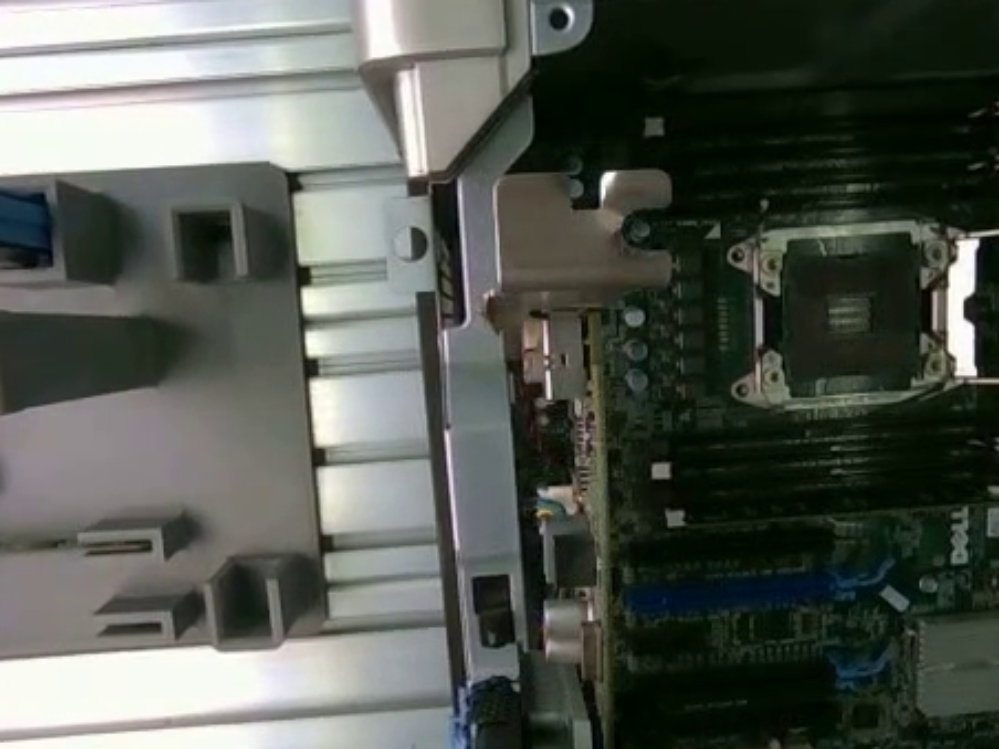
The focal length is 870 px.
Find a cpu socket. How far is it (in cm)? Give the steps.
Location: (849, 297)
Edges: (752, 317), (946, 311)
Size in pixels = sqrt((946 - 752)^2 + (317 - 311)^2) = 194 px
Real size: about 8.2 cm
Distance from the camera = focal length * real size / size in pixels = 870 * 8.2 / 194 = 36.8 cm
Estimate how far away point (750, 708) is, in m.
0.392
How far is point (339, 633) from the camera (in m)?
0.400
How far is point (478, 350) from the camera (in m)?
0.230
